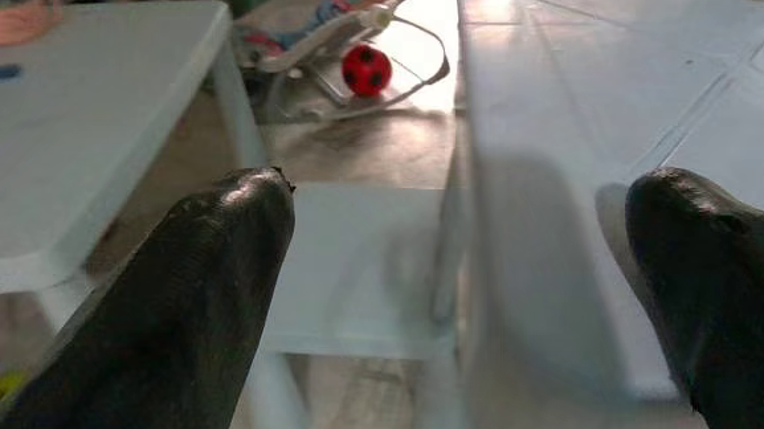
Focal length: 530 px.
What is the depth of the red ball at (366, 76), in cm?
135.1
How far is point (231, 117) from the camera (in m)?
0.997
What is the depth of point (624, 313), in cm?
9.8
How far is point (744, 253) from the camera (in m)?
0.068
